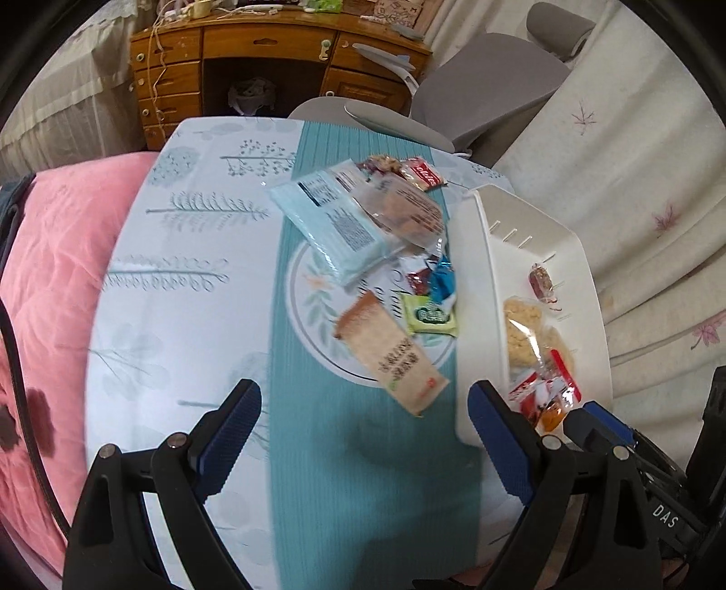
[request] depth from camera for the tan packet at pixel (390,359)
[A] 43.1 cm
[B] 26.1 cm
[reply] [B] 26.1 cm
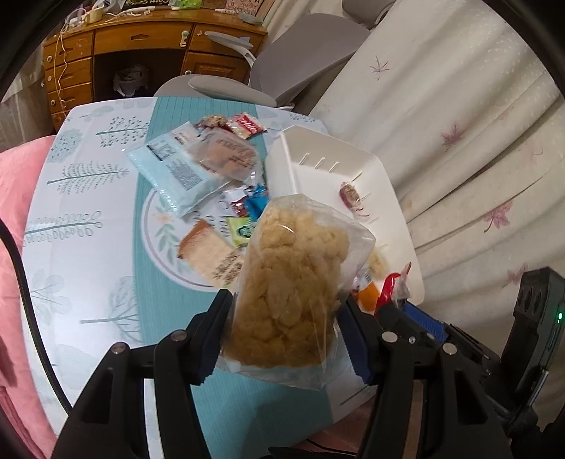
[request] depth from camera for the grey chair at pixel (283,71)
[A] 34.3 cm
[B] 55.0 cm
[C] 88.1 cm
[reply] [B] 55.0 cm
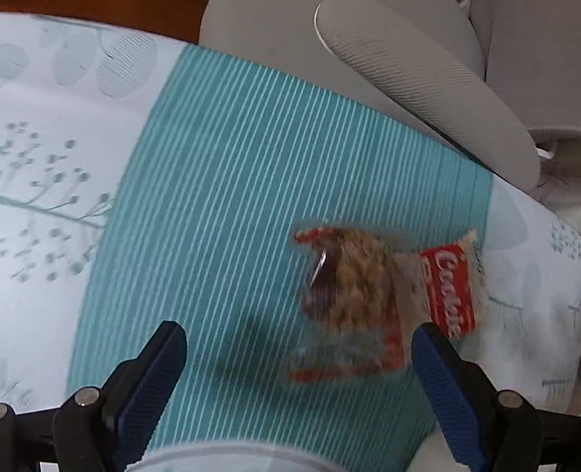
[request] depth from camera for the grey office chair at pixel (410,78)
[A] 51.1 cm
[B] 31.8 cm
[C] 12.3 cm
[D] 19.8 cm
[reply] [D] 19.8 cm
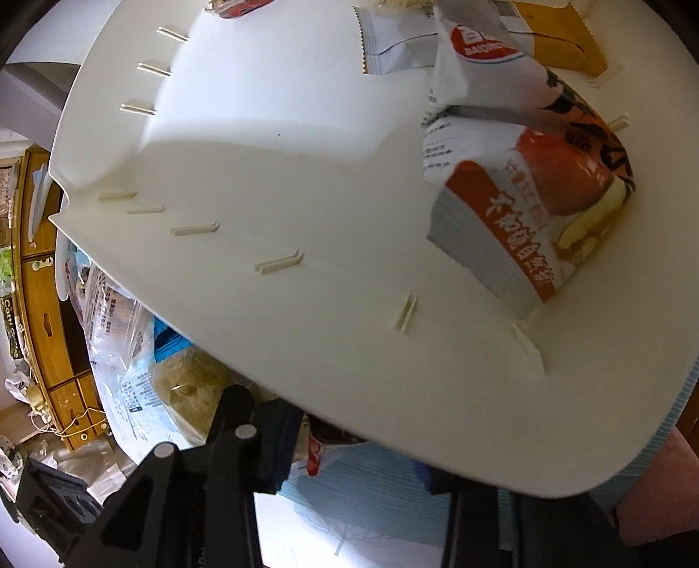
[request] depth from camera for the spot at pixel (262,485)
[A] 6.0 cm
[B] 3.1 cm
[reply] [A] 6.0 cm
